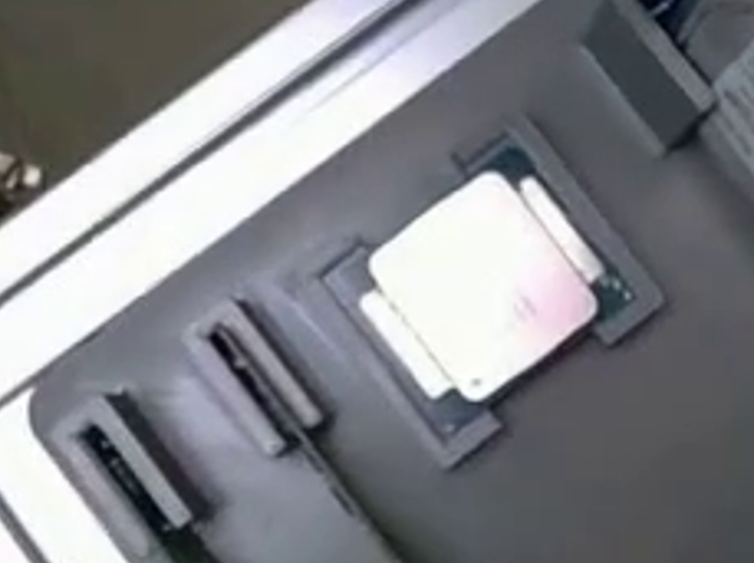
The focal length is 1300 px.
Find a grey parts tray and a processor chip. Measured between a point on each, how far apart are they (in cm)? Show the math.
Grey parts tray: at (614, 541), depth ~ 29.9 cm
Processor chip: at (475, 278), depth ~ 29.1 cm
Difference across the image ~ 6.8 cm
Depth difference = 29.9 - 29.1 = 0.8 cm
Distance = sqrt(difference across the image**2 + depth difference**2) = sqrt(6.8**2 + 0.8**2) = 6.8 cm
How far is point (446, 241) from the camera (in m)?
0.29
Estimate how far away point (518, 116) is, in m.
0.30
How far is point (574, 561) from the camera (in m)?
0.30
